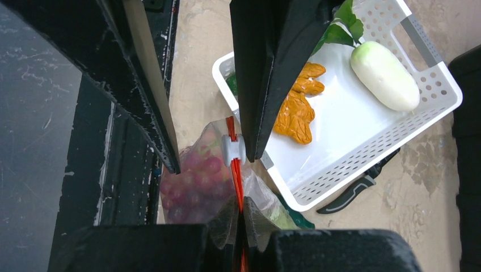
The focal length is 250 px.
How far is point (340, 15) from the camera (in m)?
0.34
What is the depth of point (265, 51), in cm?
7.3
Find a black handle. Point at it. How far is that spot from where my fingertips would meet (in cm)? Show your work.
Where the fingertips would meet: at (240, 199), depth: about 14.6 cm
Black handle: at (365, 182), depth: about 38.0 cm
Forward = object depth - fingertip depth = 38.0 - 14.6 = 23.4 cm
Right of the fingertips: about 18.9 cm
Down from the fingertips: about 3.2 cm
Total distance = sqrt(forward^2 + right^2 + down^2) = sqrt(23.4^2 + 18.9^2 + 3.2^2) = 30.2 cm
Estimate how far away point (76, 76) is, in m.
0.34
